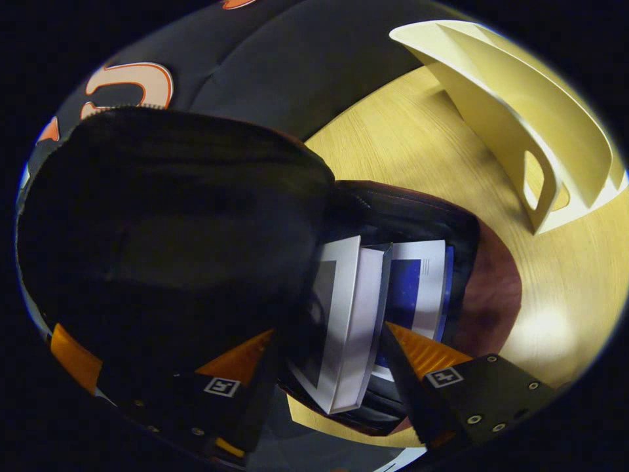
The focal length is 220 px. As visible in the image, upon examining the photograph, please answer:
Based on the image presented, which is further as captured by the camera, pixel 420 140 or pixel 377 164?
pixel 377 164

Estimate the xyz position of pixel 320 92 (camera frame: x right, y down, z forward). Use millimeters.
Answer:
(11, -372, 372)

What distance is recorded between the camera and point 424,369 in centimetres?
6.0

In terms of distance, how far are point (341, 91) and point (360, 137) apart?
0.154 meters

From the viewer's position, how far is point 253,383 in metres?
0.063

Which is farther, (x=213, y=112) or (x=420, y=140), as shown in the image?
(x=213, y=112)

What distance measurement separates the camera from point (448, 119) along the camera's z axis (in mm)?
241

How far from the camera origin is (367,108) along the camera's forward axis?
0.396m

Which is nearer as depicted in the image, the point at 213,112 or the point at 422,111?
the point at 422,111

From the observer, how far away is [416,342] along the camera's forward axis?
3.45 inches

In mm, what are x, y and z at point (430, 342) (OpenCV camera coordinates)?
(61, 63, 84)

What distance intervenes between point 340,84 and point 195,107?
33.1 cm

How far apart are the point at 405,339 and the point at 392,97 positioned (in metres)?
0.504

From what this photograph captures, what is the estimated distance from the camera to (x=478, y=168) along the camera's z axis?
20.2 centimetres

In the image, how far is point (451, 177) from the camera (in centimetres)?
23.4

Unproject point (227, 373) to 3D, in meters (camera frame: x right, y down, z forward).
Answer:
(-0.040, 0.070, 0.069)

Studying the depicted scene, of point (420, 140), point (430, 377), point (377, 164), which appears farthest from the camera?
point (377, 164)

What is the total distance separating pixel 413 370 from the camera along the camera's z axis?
6.2 cm

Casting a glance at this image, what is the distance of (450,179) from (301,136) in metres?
0.394

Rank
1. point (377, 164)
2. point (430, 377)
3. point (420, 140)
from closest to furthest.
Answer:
point (430, 377) → point (420, 140) → point (377, 164)

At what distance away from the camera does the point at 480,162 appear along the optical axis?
0.199 metres

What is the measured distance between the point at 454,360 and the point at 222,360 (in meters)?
0.110

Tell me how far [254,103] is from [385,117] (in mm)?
273
